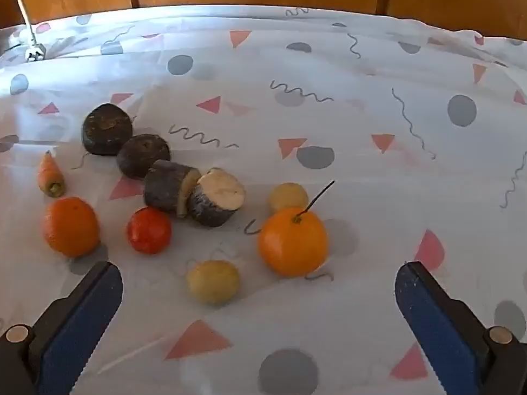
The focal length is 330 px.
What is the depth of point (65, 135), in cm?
28.5
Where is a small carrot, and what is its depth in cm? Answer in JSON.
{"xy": [50, 178], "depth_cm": 22.2}
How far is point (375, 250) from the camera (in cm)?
20.5
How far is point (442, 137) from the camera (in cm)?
28.6
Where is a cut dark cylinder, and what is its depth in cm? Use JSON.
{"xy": [170, 183], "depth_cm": 20.7}
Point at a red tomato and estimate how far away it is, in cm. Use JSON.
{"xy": [149, 227], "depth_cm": 19.2}
